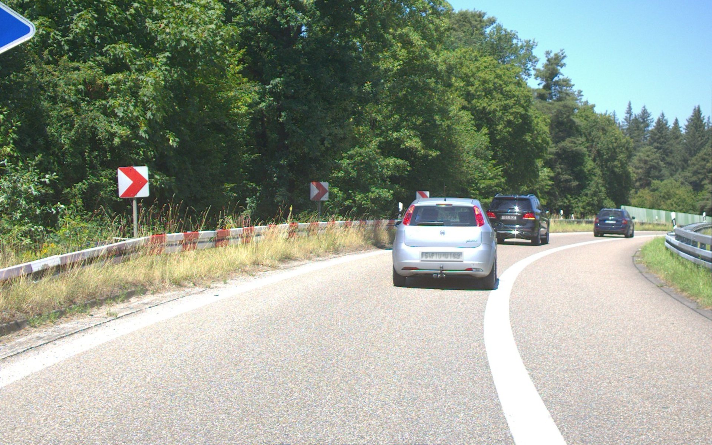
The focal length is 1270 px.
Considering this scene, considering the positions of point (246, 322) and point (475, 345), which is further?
point (246, 322)

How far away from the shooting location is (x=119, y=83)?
2536 centimetres

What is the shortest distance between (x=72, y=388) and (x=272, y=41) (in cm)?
2435

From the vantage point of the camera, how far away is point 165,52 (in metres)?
27.3

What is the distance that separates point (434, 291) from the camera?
18.9m

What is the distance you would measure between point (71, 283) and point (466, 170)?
53.6 metres

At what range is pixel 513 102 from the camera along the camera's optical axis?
77.6 m

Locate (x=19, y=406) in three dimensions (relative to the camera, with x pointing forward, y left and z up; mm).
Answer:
(8377, 2204, -1232)

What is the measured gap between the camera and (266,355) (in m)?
11.3

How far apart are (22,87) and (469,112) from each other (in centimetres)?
4882

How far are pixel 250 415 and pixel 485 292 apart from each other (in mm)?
11189

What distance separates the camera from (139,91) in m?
24.8

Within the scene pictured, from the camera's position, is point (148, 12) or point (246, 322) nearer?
point (246, 322)

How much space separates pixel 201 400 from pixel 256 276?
39.7 feet

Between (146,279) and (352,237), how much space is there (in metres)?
15.8

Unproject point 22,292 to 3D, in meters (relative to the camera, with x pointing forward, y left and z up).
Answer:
(13.39, 3.49, -0.78)

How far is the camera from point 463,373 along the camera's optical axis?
1049 centimetres

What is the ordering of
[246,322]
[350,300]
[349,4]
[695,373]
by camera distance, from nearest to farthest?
[695,373] → [246,322] → [350,300] → [349,4]

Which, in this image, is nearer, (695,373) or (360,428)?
(360,428)

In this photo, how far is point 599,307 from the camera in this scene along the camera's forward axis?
677 inches

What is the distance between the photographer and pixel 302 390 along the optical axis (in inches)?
374

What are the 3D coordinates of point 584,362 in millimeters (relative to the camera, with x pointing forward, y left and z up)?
(11415, -2073, -1289)

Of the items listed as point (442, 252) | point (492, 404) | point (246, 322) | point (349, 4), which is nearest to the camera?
point (492, 404)
